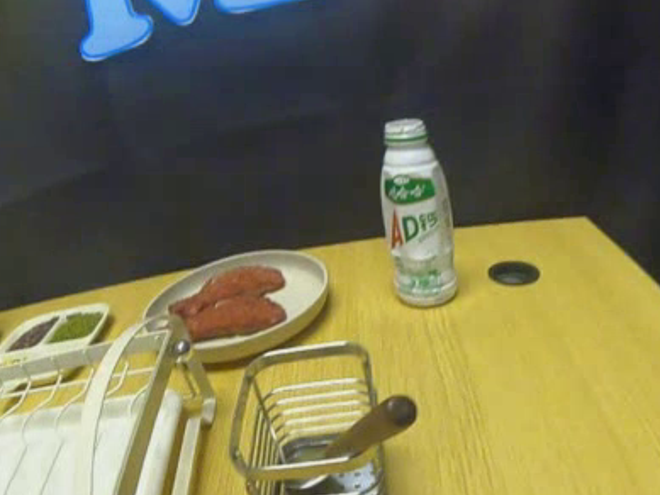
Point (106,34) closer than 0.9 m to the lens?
yes

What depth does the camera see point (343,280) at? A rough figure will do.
approximately 64 cm

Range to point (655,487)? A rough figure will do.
approximately 26 cm

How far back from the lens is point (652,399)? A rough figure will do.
approximately 34 cm

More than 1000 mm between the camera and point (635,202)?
no

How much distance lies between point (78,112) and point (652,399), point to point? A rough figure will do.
approximately 76 cm

